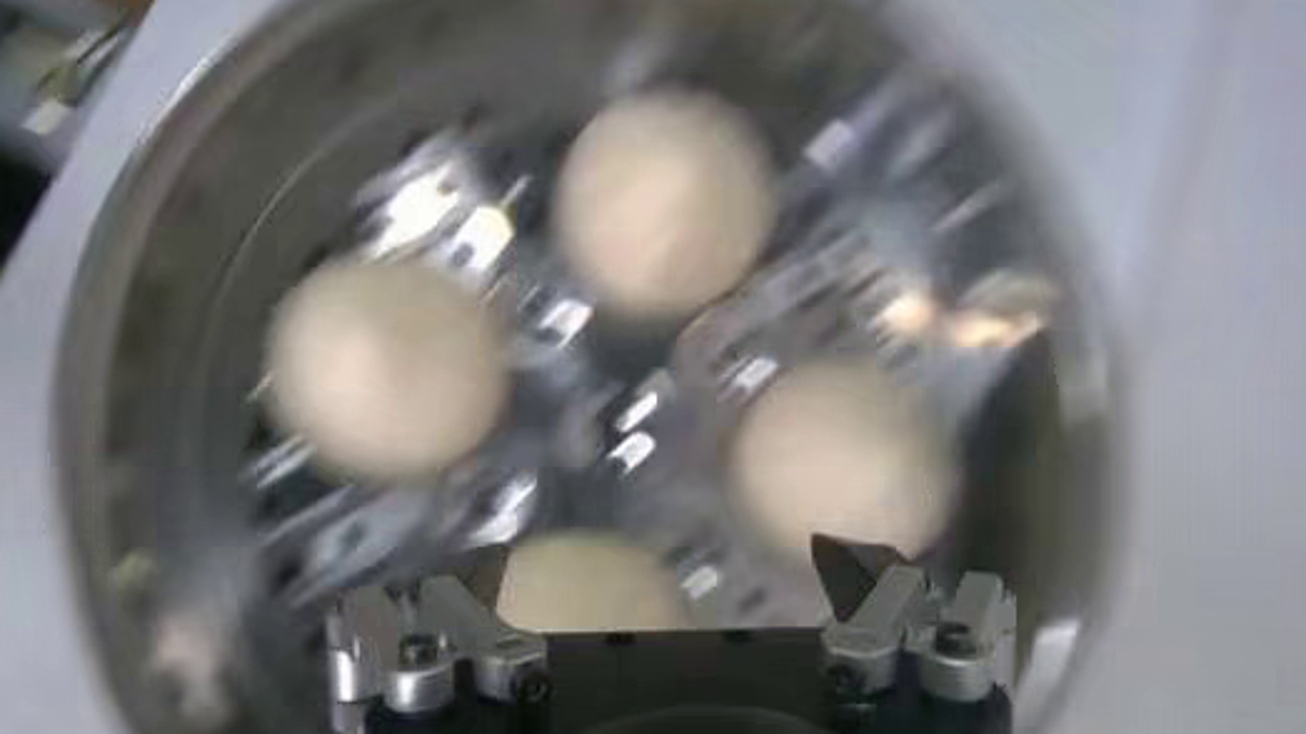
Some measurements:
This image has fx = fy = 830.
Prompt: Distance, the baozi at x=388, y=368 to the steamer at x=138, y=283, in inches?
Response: 2.8 in

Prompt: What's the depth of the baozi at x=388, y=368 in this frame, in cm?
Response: 25.2 cm

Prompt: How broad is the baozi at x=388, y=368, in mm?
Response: 74 mm

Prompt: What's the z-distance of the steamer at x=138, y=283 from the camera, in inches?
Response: 8.9 in

